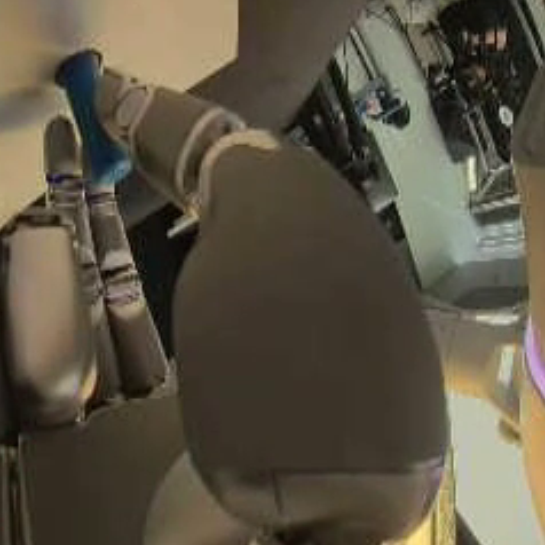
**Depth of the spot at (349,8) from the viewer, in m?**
Maybe 0.249 meters.

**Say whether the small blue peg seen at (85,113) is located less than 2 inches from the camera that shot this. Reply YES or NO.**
NO

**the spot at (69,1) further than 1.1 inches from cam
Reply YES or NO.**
YES

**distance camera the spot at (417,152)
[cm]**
Maybe 270.7 centimeters.

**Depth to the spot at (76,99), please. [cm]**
Looks like 9.2 centimeters.

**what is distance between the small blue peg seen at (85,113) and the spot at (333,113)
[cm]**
I'd say 54.3 centimeters.

